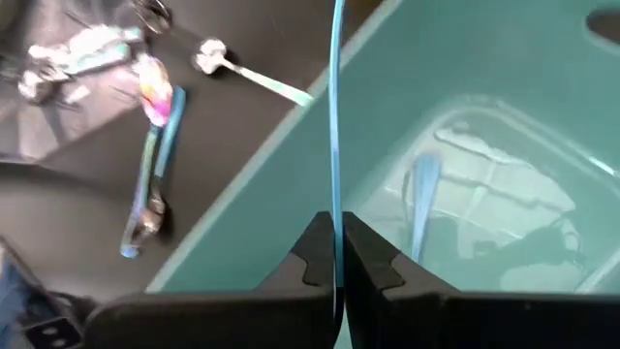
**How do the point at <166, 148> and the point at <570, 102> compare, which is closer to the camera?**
The point at <570, 102>.

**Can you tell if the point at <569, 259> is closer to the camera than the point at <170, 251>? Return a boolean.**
True

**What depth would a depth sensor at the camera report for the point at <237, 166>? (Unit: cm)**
30.7 cm.

